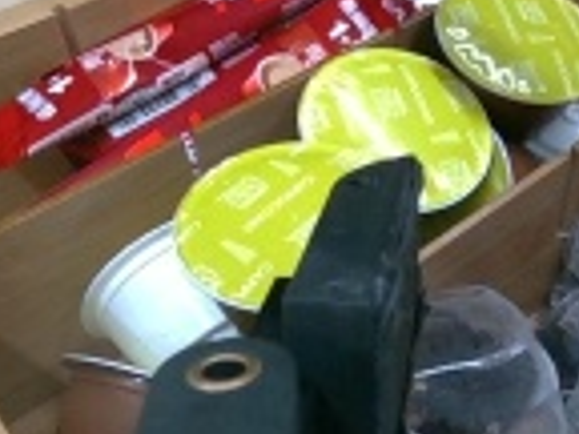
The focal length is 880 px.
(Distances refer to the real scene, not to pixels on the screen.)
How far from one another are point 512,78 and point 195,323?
0.106 meters

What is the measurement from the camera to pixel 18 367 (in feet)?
0.793

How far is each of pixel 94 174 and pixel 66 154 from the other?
0.127ft

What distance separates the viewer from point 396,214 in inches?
3.32

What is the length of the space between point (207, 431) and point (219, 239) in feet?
0.438

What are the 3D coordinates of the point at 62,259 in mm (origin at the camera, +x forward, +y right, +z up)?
(229, -53, -10)

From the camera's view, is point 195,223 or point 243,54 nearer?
point 195,223

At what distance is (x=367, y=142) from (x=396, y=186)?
14.0cm

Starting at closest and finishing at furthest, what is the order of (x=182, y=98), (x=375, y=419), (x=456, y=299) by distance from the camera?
(x=375, y=419) → (x=456, y=299) → (x=182, y=98)

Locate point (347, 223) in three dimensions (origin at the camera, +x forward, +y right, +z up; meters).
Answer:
(0.084, 0.006, -0.001)

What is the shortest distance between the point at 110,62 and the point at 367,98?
2.70 inches

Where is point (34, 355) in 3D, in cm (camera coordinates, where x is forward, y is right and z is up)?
(24.3, -6.2, -3.5)

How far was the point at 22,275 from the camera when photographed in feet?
0.740

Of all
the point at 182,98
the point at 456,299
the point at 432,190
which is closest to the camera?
the point at 456,299

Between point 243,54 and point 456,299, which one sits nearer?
point 456,299

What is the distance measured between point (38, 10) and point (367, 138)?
0.108 m

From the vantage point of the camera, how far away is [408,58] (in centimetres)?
24.5

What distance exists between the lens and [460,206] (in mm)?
229

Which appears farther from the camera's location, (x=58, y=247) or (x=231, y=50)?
(x=231, y=50)

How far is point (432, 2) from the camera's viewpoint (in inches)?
10.48

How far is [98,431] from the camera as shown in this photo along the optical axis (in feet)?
0.664

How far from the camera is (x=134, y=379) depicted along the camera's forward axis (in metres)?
0.203

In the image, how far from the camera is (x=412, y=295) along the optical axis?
85 mm
